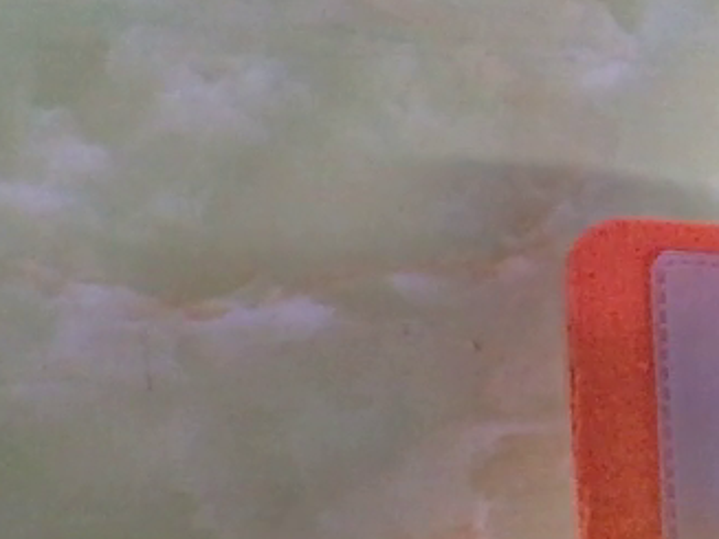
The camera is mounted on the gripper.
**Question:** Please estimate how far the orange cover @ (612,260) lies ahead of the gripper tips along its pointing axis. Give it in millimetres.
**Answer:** Something like 37 mm.

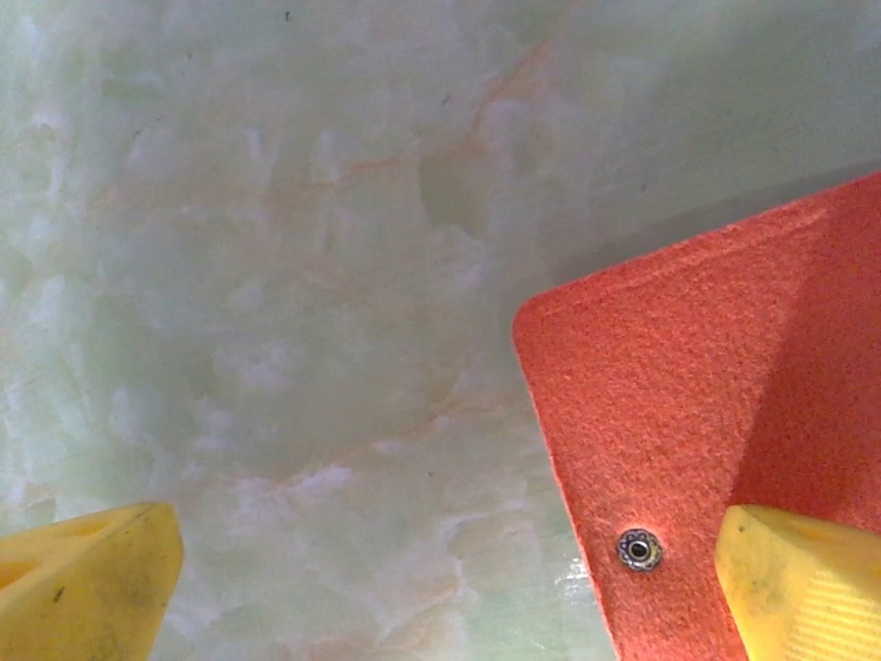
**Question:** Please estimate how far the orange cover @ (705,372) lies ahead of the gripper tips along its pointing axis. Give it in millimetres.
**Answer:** Something like 11 mm.

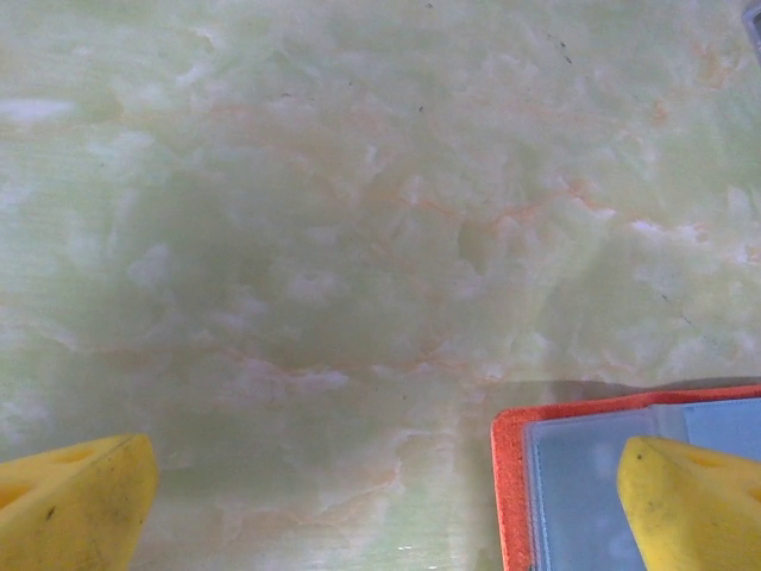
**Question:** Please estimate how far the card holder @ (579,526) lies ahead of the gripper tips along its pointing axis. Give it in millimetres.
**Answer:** Something like 29 mm.

